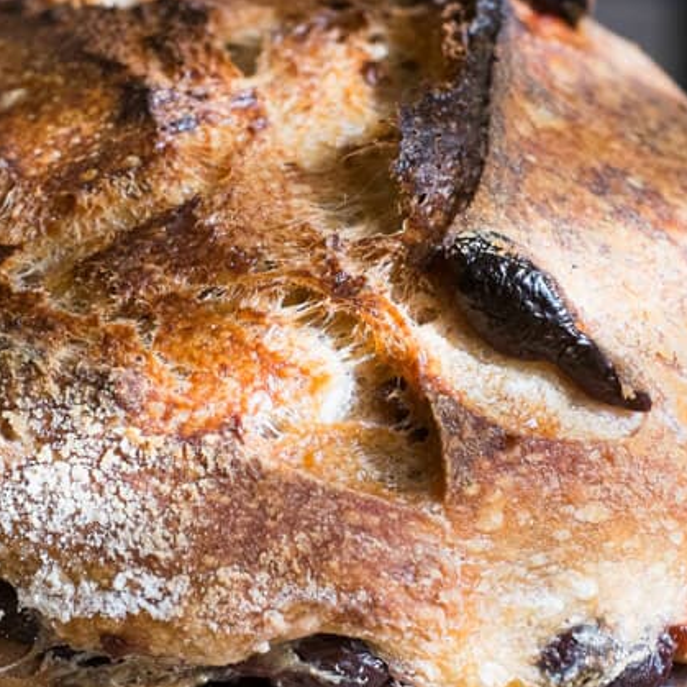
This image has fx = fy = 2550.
straight-line distance the black olive at (532, 315) to point (614, 302) (mm): 17
the black olive at (532, 315) distance to camera (mm): 335
point (614, 302) depth estimate (mm): 347
camera range to point (217, 533) (mm): 327
distance point (217, 533) to point (222, 302) (mm): 32
point (222, 302) distance from viewpoint (mm): 339
